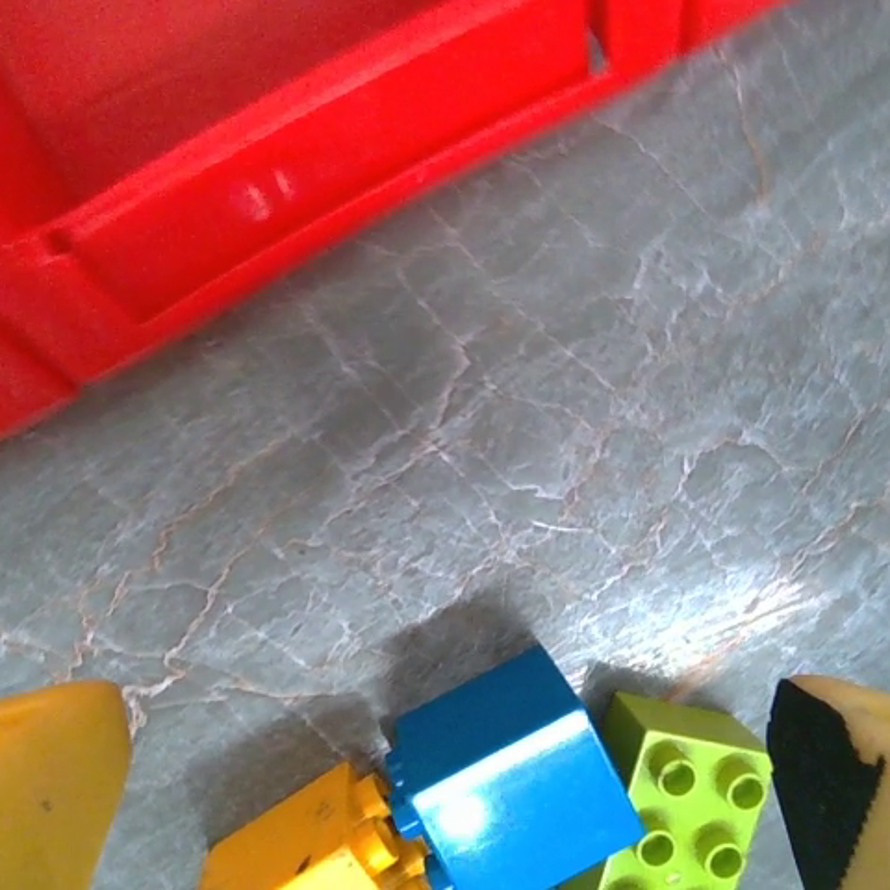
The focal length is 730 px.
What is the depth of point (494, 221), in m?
0.16
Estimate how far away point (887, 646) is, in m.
0.18
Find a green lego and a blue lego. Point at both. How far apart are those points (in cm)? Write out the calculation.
Green lego: at (696, 774), depth ≈ 15.2 cm
Blue lego: at (503, 777), depth ≈ 13.8 cm
Offset across the image ≈ 4.2 cm
Depth offset = 15.2 - 13.8 = 1.4 cm
Distance = sqrt(offset across the image^2 + depth offset^2) = sqrt(4.2^2 + 1.4^2) = 4.4 cm
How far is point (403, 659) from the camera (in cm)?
16.6
